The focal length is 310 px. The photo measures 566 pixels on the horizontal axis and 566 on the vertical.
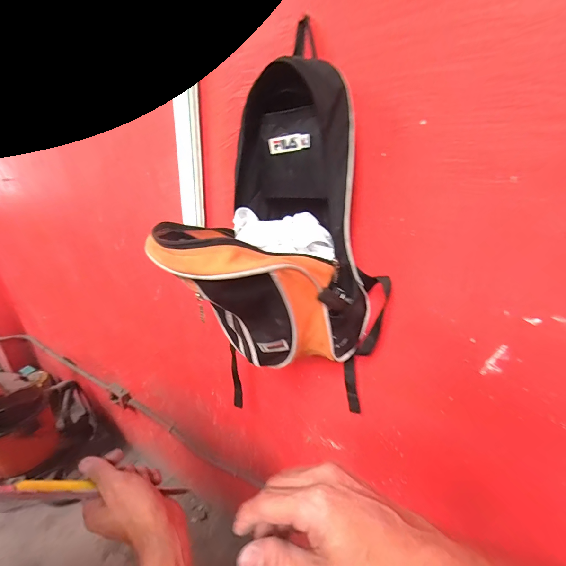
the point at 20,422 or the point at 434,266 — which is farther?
the point at 20,422

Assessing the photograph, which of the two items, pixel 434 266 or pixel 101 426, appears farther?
pixel 101 426

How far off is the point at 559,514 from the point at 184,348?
0.976m

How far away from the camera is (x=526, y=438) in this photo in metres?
0.520

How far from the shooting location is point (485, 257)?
46.2 centimetres

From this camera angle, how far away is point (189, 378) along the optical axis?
110.8 cm

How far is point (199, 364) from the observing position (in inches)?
40.57

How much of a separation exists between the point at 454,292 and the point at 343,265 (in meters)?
0.184

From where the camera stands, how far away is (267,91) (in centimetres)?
44.7

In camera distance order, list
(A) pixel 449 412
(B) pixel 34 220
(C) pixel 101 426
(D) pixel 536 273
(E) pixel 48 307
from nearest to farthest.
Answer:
1. (D) pixel 536 273
2. (A) pixel 449 412
3. (B) pixel 34 220
4. (E) pixel 48 307
5. (C) pixel 101 426

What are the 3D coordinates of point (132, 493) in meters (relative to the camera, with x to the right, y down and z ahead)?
(-0.156, 0.218, 0.324)

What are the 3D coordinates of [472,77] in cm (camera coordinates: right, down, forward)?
(24.5, -26.7, 40.5)

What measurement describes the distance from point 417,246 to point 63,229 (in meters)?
1.358

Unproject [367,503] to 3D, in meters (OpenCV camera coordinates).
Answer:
(0.062, 0.162, 0.229)

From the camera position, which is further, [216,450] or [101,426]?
[101,426]

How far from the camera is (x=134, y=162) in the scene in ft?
2.781

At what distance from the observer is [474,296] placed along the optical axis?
0.486 metres

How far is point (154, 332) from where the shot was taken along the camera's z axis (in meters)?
1.143

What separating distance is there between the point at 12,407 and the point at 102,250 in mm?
963

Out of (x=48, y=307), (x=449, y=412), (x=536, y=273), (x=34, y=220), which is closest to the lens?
(x=536, y=273)

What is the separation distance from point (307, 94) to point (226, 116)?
0.914 feet

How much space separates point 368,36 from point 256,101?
190mm

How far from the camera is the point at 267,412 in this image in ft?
2.979
